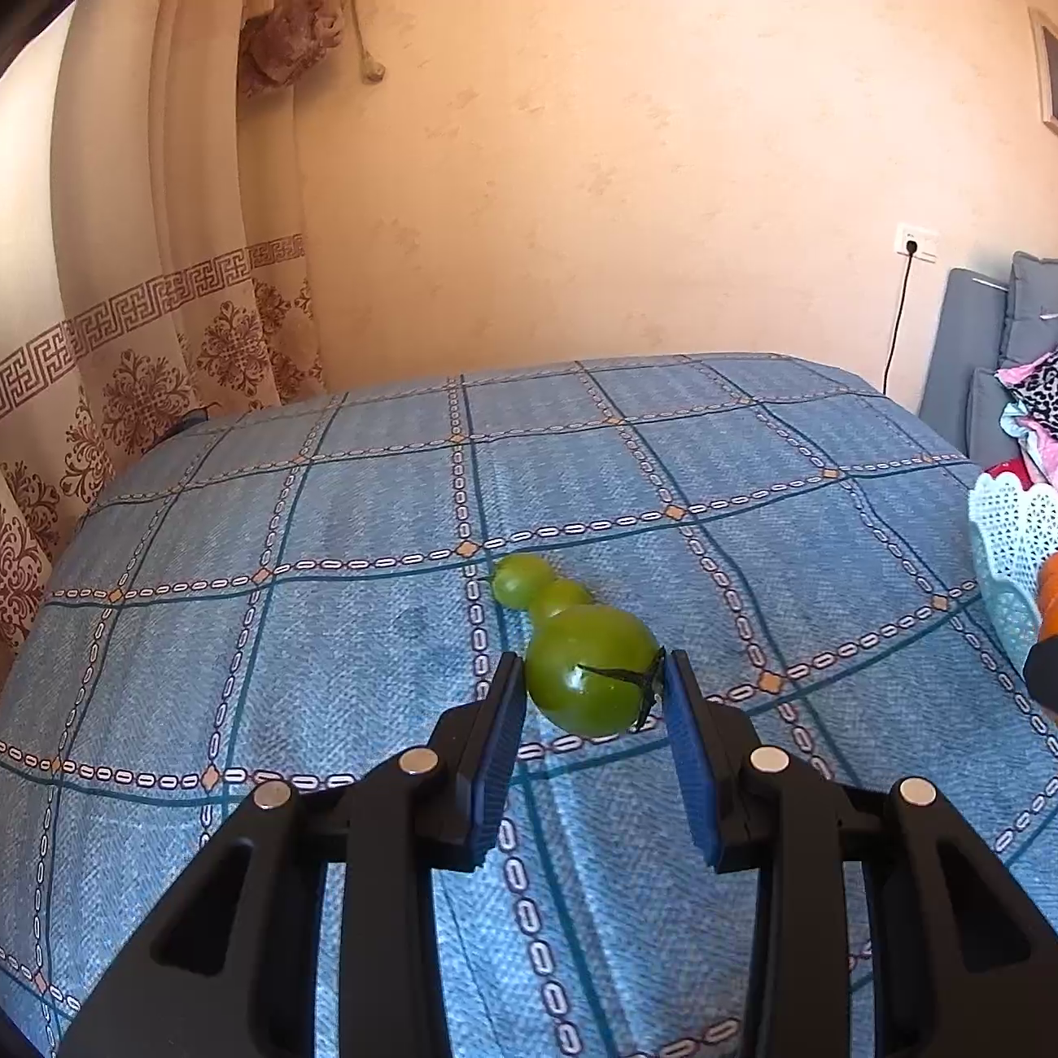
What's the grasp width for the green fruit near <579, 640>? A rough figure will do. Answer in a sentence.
To fit around the green fruit near <579, 640>, the fingers should spread 3 centimetres.
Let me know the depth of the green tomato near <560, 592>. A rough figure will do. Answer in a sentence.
The distance from the camera to the green tomato near <560, 592> comes out to 22 centimetres.
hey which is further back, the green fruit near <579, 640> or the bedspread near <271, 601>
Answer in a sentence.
Of the green fruit near <579, 640> and the bedspread, the one with the larger depth is the bedspread.
